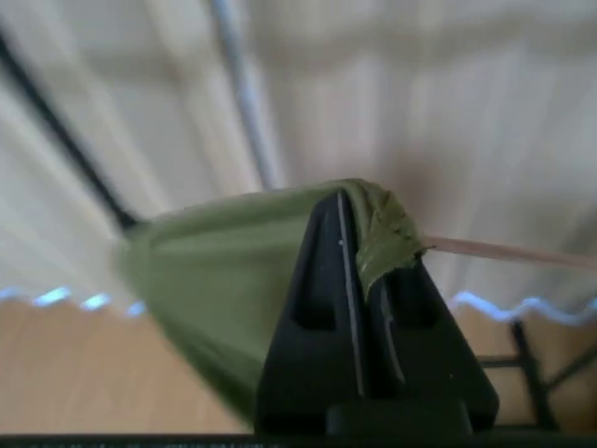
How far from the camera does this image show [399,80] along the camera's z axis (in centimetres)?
61.4

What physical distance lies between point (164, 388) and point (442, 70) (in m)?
1.105

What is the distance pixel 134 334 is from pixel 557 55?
1.304 metres

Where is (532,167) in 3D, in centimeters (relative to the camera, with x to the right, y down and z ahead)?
(43.6, -10.6, 73.2)

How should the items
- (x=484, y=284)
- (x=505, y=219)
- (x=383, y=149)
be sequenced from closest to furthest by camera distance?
(x=383, y=149)
(x=505, y=219)
(x=484, y=284)

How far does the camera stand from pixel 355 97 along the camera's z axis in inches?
23.87

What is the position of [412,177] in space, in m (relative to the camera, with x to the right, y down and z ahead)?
(0.226, -0.094, 0.800)

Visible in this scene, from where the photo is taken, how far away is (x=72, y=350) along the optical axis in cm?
131.5

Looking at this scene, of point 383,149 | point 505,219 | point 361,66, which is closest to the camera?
point 361,66

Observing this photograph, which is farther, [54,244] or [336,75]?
[54,244]

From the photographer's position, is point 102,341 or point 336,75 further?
point 102,341

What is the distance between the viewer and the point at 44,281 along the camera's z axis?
1297 mm

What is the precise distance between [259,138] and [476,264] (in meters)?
0.674

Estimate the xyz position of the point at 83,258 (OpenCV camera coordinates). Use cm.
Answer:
(-57.4, 9.1, 112.0)

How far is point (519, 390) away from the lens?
103.7 cm

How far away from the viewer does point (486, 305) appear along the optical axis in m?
1.150

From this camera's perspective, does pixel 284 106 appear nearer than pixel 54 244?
Yes

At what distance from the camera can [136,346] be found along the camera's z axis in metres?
1.289

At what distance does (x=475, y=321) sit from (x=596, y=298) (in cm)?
31.4

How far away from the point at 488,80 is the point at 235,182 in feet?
1.587

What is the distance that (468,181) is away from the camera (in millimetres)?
712

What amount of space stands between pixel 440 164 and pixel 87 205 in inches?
30.35

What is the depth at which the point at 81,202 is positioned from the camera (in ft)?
3.060
